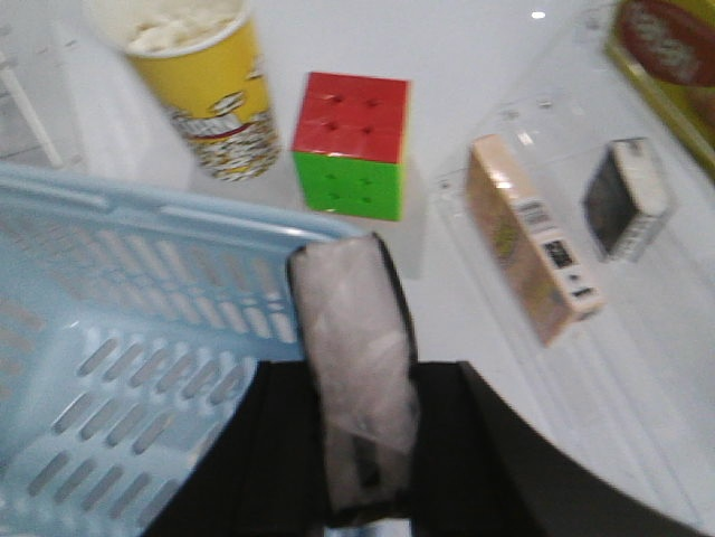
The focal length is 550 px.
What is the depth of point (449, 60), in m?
0.599
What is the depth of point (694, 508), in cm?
39.3
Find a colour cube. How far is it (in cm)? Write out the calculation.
Pixel: (351, 131)
Opposite edges: (343, 213), (356, 76)
Size in pixels = sqrt((356 - 343)^2 + (213 - 76)^2) = 138 px
True size ≈ 11.9 cm
Depth = focal length * true size / size in pixels = 550 * 11.9 / 138 = 47.4 cm
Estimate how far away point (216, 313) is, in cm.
40.4
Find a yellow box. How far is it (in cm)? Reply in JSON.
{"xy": [661, 39], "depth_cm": 33.8}
